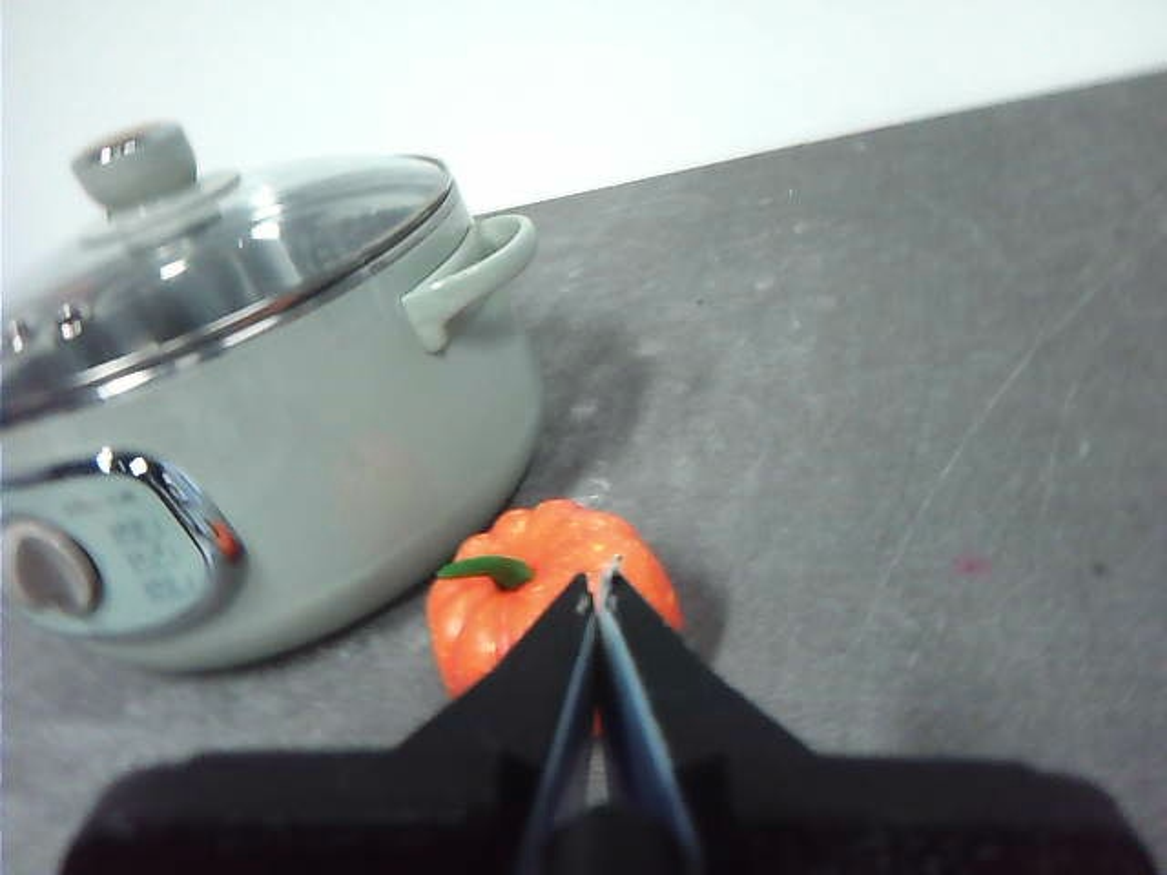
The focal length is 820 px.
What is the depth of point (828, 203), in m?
0.585
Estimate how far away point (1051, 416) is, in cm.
33.0
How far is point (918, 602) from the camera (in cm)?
27.4
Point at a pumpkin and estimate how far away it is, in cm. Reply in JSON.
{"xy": [527, 600], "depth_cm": 25.0}
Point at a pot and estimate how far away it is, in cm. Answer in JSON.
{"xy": [274, 474], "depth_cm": 28.6}
